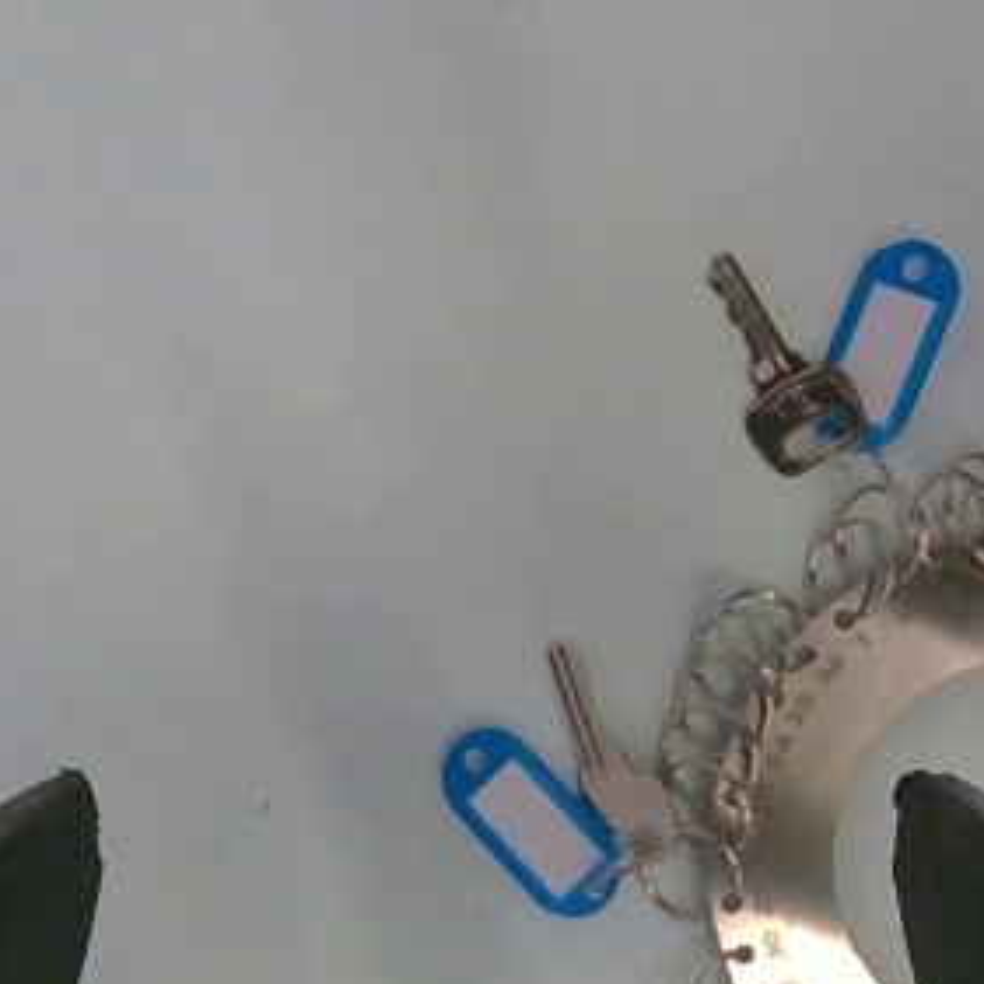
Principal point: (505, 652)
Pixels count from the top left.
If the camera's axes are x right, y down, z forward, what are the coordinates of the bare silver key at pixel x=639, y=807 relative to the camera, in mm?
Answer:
(29, 34, 302)
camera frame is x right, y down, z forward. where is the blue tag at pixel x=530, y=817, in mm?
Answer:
(6, 37, 305)
